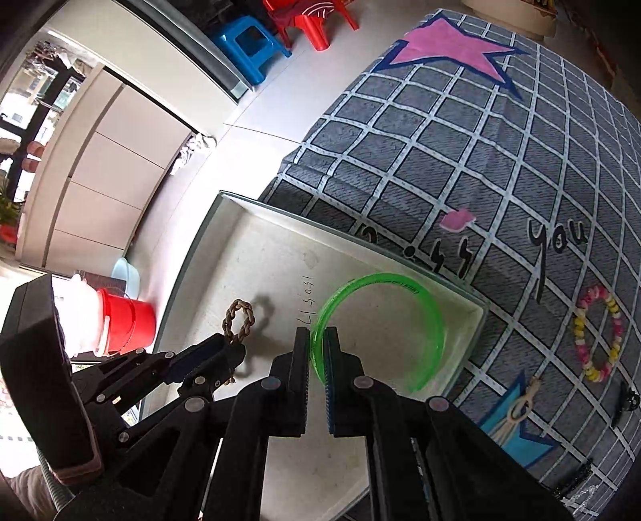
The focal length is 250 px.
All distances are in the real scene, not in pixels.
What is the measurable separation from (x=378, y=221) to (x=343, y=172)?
50 mm

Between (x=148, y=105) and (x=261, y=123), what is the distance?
0.67 m

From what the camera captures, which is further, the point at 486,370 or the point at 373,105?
the point at 373,105

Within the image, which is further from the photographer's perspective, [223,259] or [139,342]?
[139,342]

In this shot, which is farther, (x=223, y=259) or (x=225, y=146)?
(x=225, y=146)

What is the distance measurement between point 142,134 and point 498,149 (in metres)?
1.50

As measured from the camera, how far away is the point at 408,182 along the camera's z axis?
0.524ft

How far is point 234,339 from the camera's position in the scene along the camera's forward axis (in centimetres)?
17.4

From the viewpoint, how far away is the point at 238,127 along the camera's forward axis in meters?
1.10

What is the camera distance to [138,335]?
963 millimetres

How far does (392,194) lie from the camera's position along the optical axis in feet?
0.54

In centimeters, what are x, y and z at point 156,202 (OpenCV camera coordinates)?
(-99.8, -45.2, 128.7)

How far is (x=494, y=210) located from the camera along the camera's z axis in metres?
0.13

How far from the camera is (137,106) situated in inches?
31.91

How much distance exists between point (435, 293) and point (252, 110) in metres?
1.38

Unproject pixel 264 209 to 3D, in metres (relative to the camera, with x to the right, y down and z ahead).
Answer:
(-0.036, -0.047, 0.171)

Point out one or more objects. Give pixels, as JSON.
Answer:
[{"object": "translucent green plastic bangle", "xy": [381, 328]}, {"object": "pink-and-yellow beaded bracelet", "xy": [599, 334]}]

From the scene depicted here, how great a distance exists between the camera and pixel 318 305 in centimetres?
16.6
